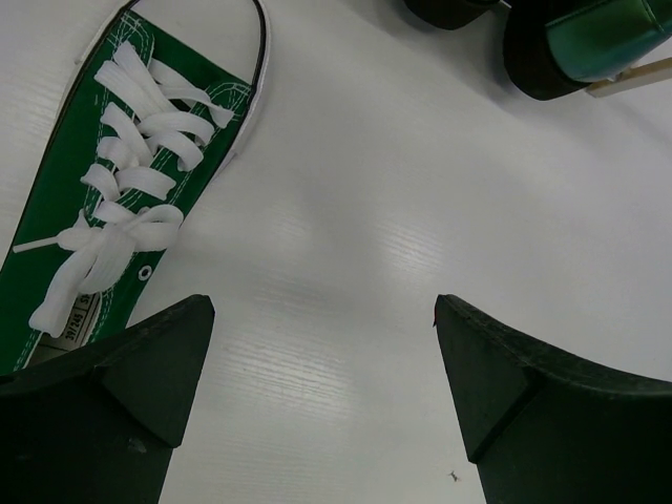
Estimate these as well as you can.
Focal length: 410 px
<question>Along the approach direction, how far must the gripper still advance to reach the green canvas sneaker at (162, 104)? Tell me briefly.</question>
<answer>101 mm in the pointing direction.</answer>
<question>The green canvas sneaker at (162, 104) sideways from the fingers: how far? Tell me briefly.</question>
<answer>80 mm left, approximately.</answer>
